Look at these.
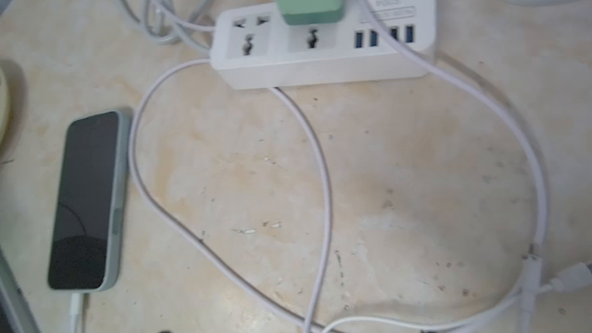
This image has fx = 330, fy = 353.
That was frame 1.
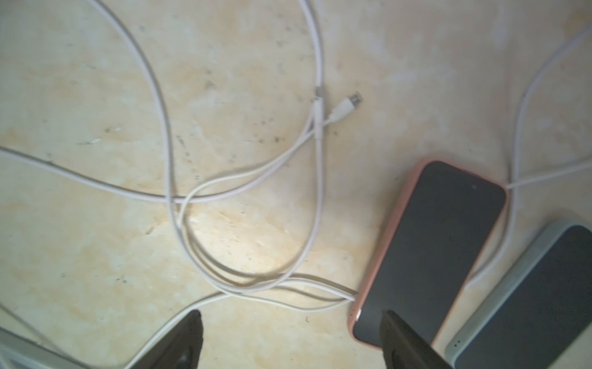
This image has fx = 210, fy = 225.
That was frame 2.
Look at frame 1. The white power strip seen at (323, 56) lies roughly 0.16 meters from the fingertips.
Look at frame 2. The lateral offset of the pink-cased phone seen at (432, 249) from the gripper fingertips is 0.11 meters right.
